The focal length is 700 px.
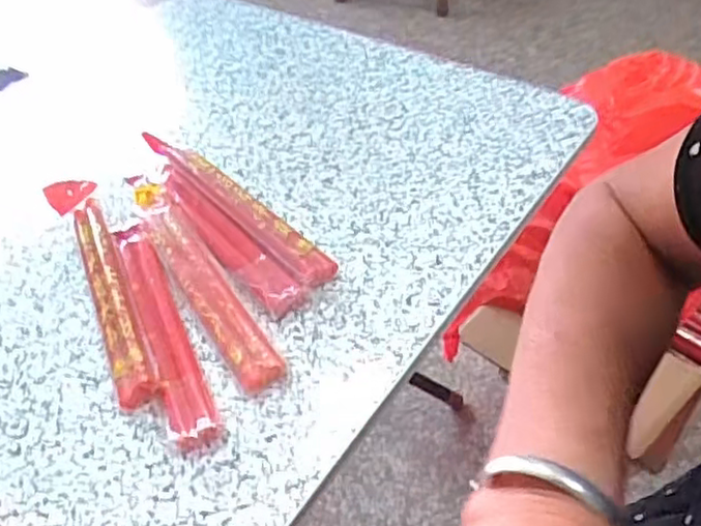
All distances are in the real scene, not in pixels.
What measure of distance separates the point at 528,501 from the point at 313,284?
1.310 ft

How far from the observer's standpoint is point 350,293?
0.65m

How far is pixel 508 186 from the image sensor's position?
0.72 m

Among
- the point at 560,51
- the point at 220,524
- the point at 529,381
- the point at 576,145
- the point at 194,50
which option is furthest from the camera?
the point at 560,51

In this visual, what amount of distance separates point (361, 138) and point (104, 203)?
28.6 centimetres

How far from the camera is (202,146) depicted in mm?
806

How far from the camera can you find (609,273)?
33.7cm

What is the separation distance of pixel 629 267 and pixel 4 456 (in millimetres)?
494

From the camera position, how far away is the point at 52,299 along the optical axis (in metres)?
0.67

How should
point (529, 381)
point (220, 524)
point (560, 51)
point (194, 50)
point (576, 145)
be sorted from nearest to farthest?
point (529, 381) < point (220, 524) < point (576, 145) < point (194, 50) < point (560, 51)

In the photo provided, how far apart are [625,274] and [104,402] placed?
1.442 feet

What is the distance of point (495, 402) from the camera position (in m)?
1.26

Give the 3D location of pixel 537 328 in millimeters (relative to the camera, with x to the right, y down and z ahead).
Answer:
(91, 32, 338)

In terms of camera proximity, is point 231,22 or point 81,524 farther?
point 231,22

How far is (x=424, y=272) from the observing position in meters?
0.65

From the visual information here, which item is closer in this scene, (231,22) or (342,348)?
(342,348)

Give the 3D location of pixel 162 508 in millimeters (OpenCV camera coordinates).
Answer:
(-139, 182, 525)

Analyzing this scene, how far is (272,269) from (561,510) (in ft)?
1.38

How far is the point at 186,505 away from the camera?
0.52m

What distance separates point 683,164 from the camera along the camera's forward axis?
12.54 inches

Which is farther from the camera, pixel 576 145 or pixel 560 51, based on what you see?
pixel 560 51

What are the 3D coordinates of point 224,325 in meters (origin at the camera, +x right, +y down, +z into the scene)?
(-0.109, 0.054, 0.610)

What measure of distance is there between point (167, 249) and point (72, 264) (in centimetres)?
10.0
